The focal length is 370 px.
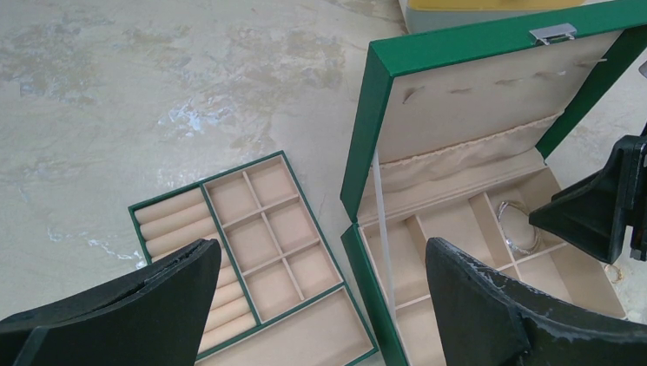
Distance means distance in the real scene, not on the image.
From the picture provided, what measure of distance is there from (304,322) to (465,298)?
28.0cm

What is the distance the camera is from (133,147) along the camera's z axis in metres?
0.388

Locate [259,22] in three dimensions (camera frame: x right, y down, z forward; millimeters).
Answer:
(-79, -198, 465)

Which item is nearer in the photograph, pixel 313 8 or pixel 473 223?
pixel 473 223

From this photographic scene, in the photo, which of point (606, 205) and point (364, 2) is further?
point (364, 2)

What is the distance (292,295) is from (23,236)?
249 mm

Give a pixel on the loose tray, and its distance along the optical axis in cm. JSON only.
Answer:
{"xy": [271, 233], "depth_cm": 37.3}

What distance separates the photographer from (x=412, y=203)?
0.347 m

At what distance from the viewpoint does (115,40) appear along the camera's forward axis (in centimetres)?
42.7

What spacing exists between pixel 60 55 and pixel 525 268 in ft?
1.824

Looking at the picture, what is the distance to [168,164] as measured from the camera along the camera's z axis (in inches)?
15.26

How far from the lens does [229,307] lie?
0.333 m

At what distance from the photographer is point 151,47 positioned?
43.1 cm

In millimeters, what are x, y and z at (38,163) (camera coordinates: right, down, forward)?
(-275, -19, 370)

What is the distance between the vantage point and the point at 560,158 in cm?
46.3

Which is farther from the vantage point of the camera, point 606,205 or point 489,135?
point 489,135

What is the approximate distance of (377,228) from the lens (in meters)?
0.344

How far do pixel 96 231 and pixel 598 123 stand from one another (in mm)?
620
